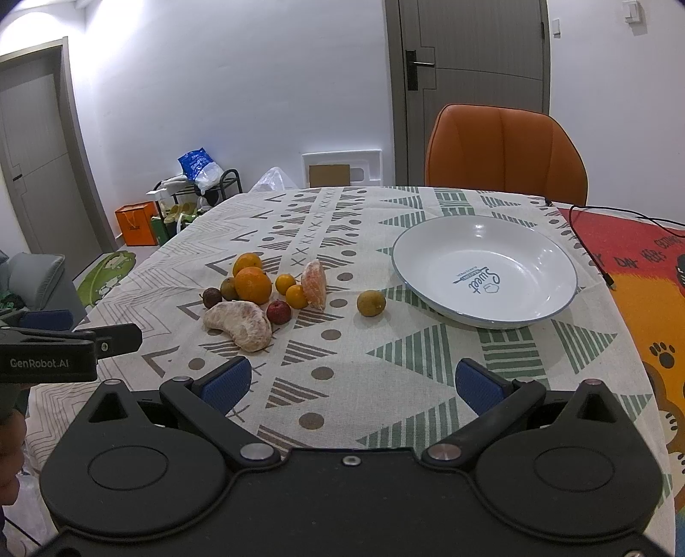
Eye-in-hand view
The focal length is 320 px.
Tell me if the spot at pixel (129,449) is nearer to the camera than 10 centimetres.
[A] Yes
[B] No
[A] Yes
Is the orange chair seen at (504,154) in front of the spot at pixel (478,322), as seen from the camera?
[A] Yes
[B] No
[B] No
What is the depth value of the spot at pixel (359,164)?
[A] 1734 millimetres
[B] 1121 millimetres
[A] 1734 millimetres
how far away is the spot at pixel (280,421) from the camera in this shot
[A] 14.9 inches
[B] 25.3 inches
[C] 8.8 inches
[C] 8.8 inches
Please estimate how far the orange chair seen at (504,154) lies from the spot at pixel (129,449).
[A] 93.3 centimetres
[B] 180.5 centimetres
[A] 93.3 centimetres
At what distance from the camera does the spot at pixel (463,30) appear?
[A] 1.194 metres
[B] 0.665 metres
[A] 1.194 metres
